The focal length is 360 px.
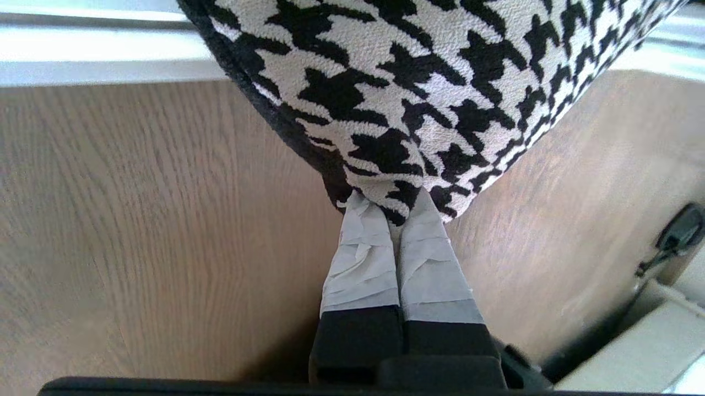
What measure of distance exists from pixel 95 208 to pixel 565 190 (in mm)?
888

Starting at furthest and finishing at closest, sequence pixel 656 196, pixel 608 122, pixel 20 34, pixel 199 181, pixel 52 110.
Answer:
1. pixel 656 196
2. pixel 608 122
3. pixel 199 181
4. pixel 52 110
5. pixel 20 34

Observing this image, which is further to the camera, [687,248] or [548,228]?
[687,248]

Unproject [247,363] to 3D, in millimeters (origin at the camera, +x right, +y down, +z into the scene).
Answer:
(-143, 217, 480)

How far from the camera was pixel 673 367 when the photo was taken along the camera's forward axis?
143.3 cm

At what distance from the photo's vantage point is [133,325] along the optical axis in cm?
36.0

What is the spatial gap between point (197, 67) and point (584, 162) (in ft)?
2.812

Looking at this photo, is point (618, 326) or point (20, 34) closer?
point (20, 34)

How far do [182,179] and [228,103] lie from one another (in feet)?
0.265

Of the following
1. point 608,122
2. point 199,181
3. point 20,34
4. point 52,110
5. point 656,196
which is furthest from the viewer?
point 656,196

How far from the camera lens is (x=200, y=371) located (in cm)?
43.7

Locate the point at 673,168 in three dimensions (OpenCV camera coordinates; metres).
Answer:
(1.061, -0.116, 1.174)

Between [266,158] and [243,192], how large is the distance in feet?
0.136

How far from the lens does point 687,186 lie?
1.369 metres

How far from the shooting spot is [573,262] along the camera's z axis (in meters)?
1.088

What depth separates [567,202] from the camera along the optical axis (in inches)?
34.08

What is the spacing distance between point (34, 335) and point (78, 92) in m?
0.219

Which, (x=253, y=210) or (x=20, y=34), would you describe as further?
(x=253, y=210)

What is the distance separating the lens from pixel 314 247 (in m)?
0.454

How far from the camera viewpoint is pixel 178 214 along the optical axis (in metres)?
0.336

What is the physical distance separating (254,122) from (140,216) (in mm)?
133

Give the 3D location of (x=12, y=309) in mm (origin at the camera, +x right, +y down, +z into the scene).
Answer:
(-281, 87, 292)

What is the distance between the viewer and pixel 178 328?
1.288 feet
